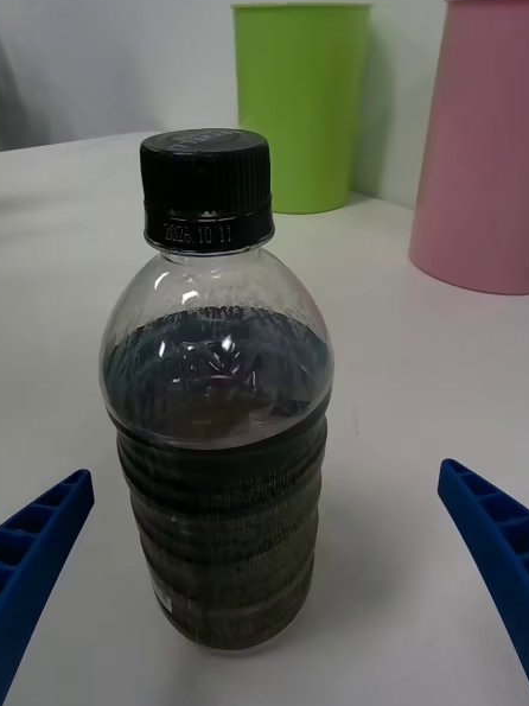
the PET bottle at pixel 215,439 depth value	11.5 centimetres.
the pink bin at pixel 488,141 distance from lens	36.3 centimetres.
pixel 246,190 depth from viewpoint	10.4 centimetres.
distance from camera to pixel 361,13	48.8 centimetres.
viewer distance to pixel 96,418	29.1 centimetres.
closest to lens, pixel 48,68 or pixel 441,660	Pixel 441,660.
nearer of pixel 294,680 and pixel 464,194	Pixel 294,680.
